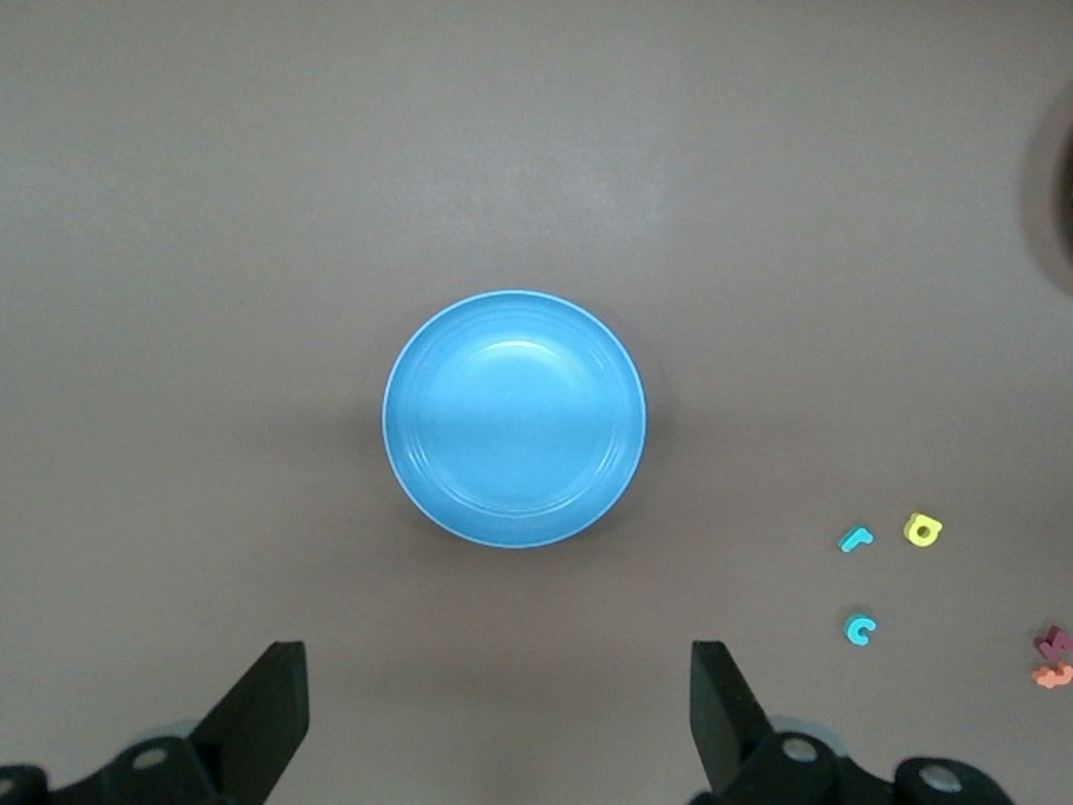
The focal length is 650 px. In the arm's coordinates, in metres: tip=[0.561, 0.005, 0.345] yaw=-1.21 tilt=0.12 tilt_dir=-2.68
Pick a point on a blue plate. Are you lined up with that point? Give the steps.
Blue plate: at (515, 398)
Going straight down, the gripper lands at: (522, 398)
Error right in the picture ≈ -0.005 m
Error up in the picture ≈ 0.001 m
Picture right, in the arm's axes = (cos(yaw), sin(yaw)) = (cos(-1.21), sin(-1.21)) = (0.353, -0.936)
Picture up, in the arm's axes = (-sin(yaw), cos(yaw)) = (0.936, 0.353)
Move = error right · picture right + error up · picture up = -0.005 · (0.353, -0.936) + 0.001 · (0.936, 0.353) = (-0.001, 0.005) m
New position = tip + move = (0.561, 0.005) + (-0.001, 0.005) = (0.560, 0.010) m
Length of the move = √((-0.001)² + 0.005²) = 0.005 m
Lined up (within 0.02 m)? 0.005 < 0.02, so yes
